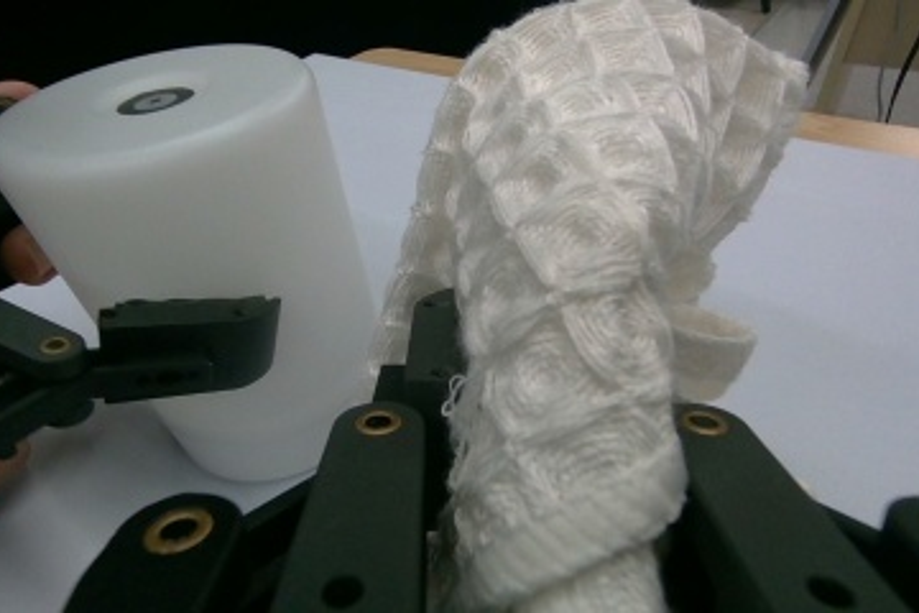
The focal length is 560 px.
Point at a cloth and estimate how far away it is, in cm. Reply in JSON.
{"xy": [585, 317], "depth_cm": 6.2}
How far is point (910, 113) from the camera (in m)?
1.294
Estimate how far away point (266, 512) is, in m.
0.068
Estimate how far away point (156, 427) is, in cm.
21.9
